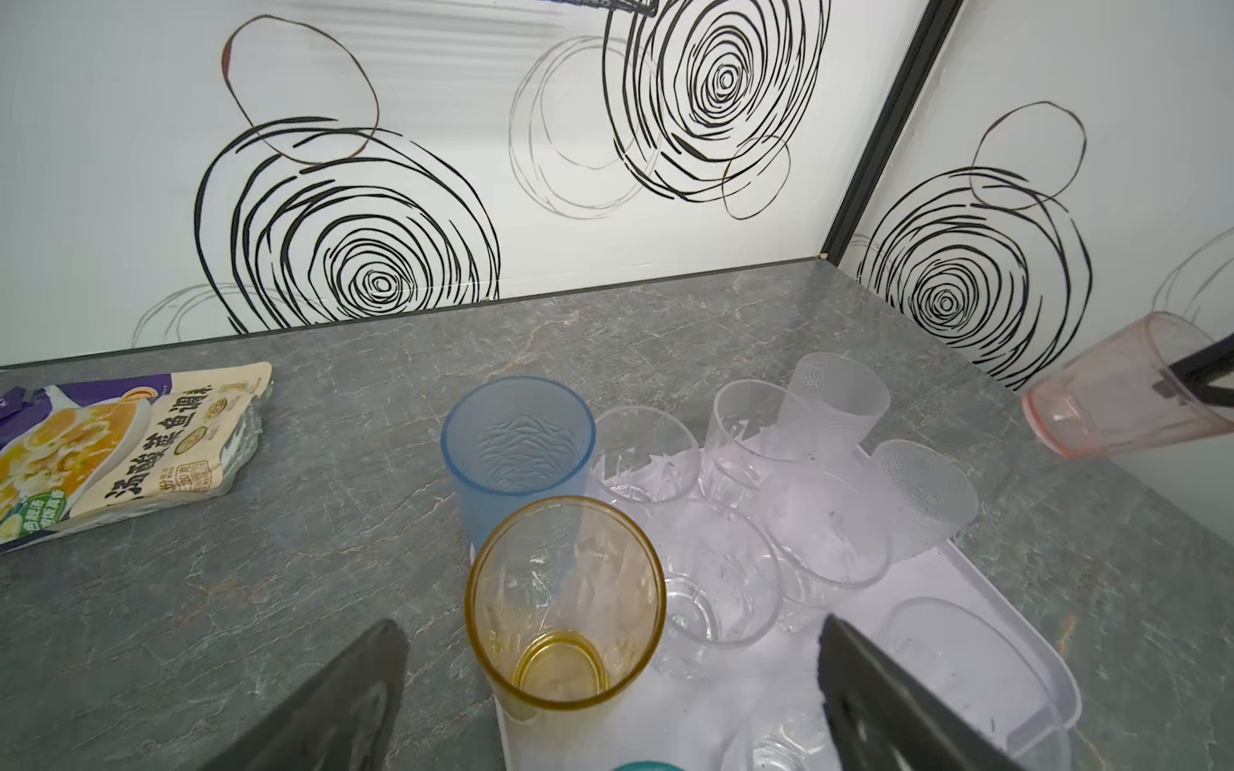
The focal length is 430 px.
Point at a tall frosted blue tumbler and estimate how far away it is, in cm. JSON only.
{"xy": [520, 426], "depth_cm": 27.5}
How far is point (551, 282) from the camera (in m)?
0.639
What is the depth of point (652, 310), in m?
0.603
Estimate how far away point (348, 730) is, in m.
0.076
